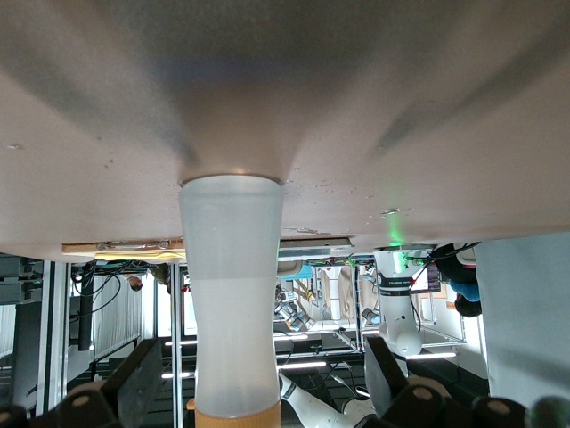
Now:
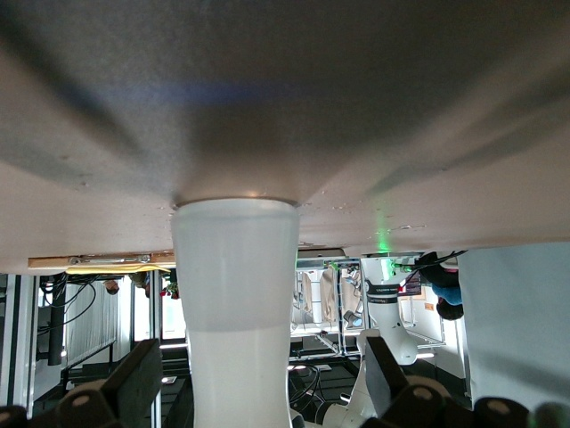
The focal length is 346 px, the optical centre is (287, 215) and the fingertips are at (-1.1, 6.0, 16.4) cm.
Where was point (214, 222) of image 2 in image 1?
[209, 198]
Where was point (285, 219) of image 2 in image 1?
[269, 196]
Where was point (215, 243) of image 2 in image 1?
[212, 220]
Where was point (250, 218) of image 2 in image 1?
[239, 194]
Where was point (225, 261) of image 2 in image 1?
[220, 239]
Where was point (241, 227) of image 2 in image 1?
[232, 204]
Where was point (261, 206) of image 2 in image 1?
[248, 182]
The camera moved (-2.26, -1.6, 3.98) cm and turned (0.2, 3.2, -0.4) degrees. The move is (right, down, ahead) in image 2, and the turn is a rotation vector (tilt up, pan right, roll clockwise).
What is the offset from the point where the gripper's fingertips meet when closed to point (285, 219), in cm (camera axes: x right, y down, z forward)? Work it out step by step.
Same point in image 1: (269, 196)
Lens distortion: small
Without the rotation = (269, 196) rotated by (-0.2, -3.2, 0.4) degrees = (250, 197)
Parallax in x = 250 - 285 = -35 px
Pixels from centre = 250 - 287 = -37 px
Depth = (focal length · move right - pixels from centre · move ahead) / parallax = (346 · (-2.26) - (-37) · 3.98) / (-35) = (-781.96 - (-147.26)) / (-35) = -634.7 / (-35) = 18.1 cm
Right of the camera = (x - centre x) · depth / focal length = (285 - 287) · 18.1 / 346 = -0.1 cm
Down from the camera = (y - centre y) · depth / focal length = (219 - 215) · 18.1 / 346 = 0.2 cm
From the fingertips = (right, down, depth) - fingertips = (-0.1, 0.2, 18.1) - (-1.1, 6.0, 16.4) = (1.0, -5.8, 1.7) cm
Is that point where the fingertips would close? no
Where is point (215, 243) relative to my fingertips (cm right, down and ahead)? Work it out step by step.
Same point in image 1: (212, 220)
Lens distortion: small
Without the rotation = (212, 220) rotated by (-0.2, -3.2, 0.4) degrees = (191, 221)
Parallax in x = 191 - 215 = -24 px
Pixels from centre = 191 - 287 = -96 px
Depth = (focal length · move right - pixels from centre · move ahead) / parallax = (346 · (-2.26) - (-96) · 3.98) / (-24) = (-781.96 - (-382.08)) / (-24) = -399.88 / (-24) = 16.7 cm
Right of the camera = (x - centre x) · depth / focal length = (215 - 287) · 16.7 / 346 = -3.5 cm
Down from the camera = (y - centre y) · depth / focal length = (243 - 215) · 16.7 / 346 = 1.4 cm
From the fingertips = (right, down, depth) - fingertips = (-3.5, 1.4, 16.7) - (-1.1, 6.0, 16.4) = (-2.4, -4.6, 0.3) cm
Is that point where the fingertips would close? no
